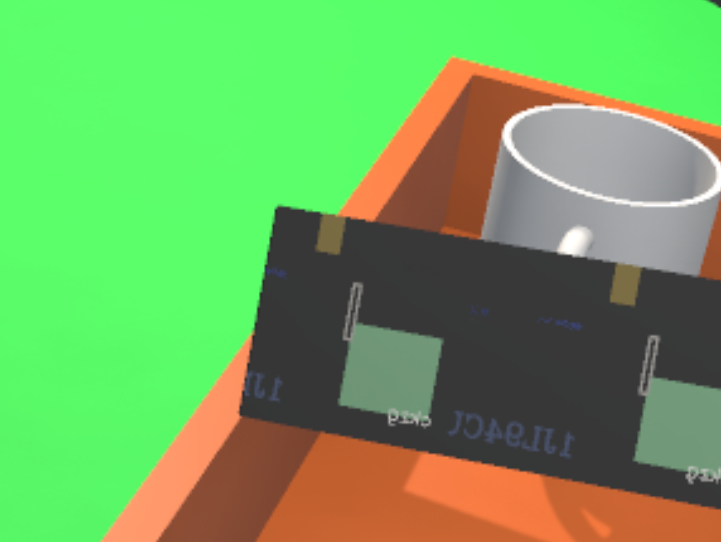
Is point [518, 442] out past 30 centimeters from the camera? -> yes
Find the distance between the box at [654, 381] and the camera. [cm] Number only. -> 48.3
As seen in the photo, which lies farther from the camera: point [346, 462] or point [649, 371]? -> point [346, 462]
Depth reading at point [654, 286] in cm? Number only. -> 48.5
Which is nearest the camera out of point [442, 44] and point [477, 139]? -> point [477, 139]
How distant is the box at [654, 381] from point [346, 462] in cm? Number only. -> 18.8
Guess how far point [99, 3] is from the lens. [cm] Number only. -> 98.8
